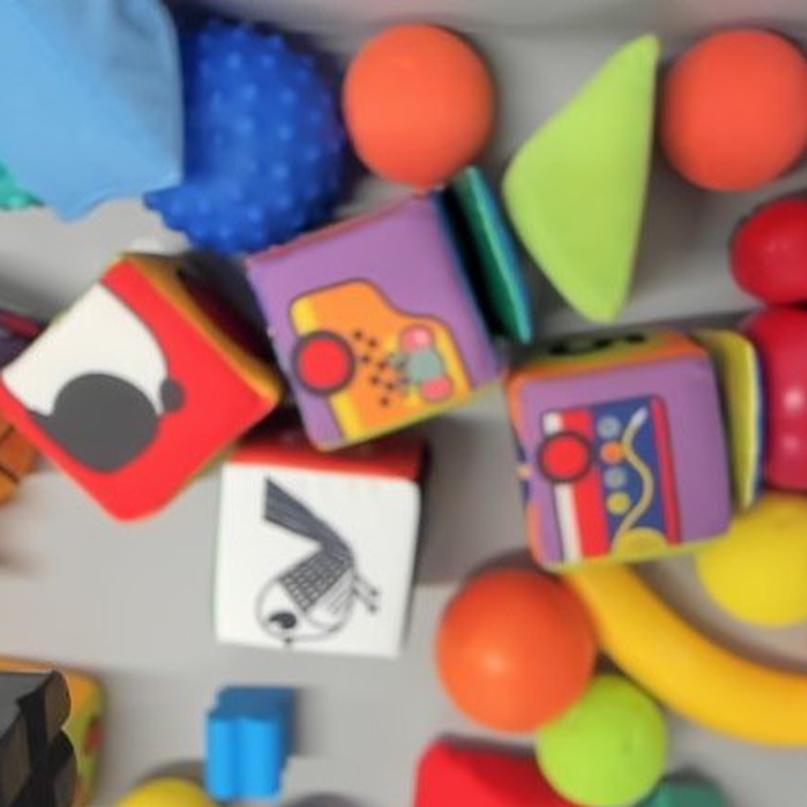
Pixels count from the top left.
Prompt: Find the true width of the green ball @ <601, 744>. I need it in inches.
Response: 2.3in, roughly.

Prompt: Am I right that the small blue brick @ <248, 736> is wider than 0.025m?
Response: yes

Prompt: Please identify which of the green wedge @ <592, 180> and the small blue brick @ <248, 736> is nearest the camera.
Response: Closer: the green wedge

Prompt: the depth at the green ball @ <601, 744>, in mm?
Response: Maybe 427mm.

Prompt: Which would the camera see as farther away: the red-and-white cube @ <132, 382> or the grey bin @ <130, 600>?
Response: Farther: the grey bin

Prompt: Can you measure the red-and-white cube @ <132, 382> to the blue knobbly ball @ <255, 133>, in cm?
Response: The distance is about 10.4cm.

